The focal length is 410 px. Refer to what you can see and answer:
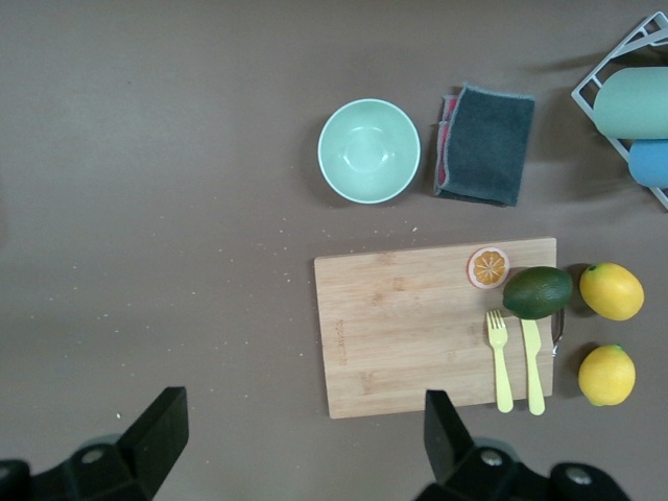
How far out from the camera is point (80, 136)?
512 millimetres

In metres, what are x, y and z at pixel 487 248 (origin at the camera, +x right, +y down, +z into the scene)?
(0.202, -0.004, 0.539)

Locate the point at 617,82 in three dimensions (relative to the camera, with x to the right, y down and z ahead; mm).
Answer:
(315, -190, 448)

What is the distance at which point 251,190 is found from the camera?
533 millimetres

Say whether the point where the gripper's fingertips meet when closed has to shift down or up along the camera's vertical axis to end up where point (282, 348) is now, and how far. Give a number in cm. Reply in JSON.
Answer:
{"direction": "down", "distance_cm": 7.7}

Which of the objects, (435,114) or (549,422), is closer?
(435,114)

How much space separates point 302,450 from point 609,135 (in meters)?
0.599

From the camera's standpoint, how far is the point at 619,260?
0.567 metres

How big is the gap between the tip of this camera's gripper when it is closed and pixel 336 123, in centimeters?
38.2

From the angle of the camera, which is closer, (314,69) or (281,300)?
(314,69)

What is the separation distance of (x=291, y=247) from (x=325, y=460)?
13.10 inches

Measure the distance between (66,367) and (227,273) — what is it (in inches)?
10.73

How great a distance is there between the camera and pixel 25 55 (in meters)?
0.492

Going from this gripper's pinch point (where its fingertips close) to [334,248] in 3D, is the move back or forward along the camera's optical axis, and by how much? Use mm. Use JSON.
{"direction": "forward", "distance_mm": 387}

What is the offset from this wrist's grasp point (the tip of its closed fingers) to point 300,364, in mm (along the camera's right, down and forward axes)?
(-42, 102, 417)

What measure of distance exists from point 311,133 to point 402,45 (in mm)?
158

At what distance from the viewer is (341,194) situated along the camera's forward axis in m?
0.484

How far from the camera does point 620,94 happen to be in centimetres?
44.2

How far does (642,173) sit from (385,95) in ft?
1.063

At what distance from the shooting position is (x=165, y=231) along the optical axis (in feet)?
1.766

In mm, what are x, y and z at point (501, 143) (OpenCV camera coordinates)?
(210, -139, 513)

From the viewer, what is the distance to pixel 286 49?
0.501 m

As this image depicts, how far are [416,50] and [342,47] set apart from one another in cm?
9.4

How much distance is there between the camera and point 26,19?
48.5 cm
